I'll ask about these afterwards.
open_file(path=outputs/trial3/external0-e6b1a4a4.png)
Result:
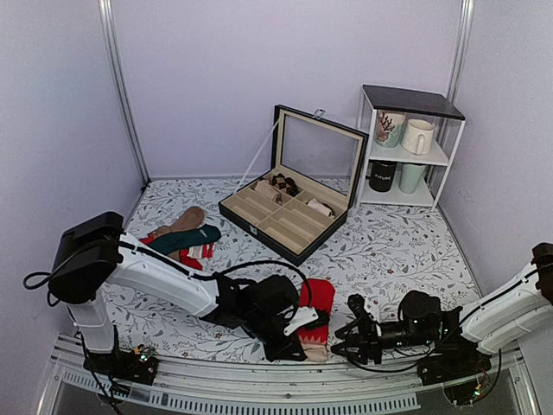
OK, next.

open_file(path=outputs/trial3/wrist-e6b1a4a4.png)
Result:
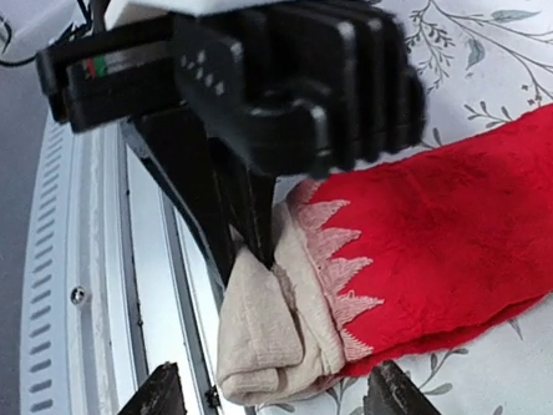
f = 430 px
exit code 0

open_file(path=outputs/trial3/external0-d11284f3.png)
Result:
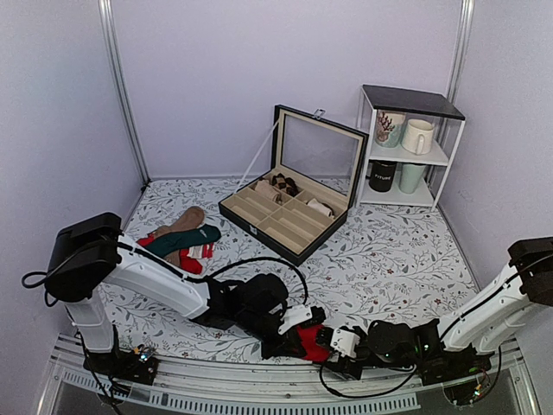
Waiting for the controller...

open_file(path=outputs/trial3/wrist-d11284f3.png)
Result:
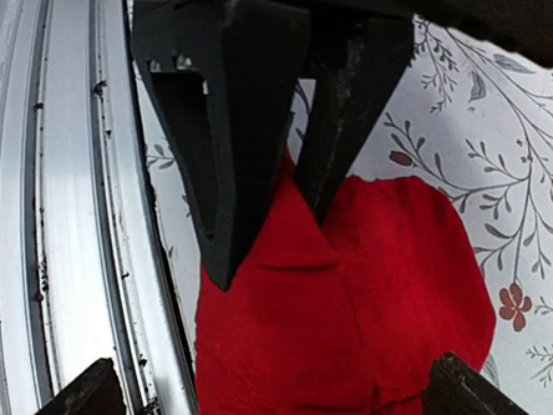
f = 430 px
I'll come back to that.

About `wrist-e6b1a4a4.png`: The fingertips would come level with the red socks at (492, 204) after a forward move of 59mm.
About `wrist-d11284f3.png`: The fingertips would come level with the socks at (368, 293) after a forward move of 38mm.
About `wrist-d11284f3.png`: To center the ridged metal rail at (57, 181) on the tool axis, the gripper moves 83mm left and 17mm up.
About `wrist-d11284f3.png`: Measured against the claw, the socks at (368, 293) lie right.
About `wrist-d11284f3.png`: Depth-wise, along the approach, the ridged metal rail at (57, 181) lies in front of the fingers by 71mm.
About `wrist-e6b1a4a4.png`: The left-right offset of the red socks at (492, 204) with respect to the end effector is 81mm right.
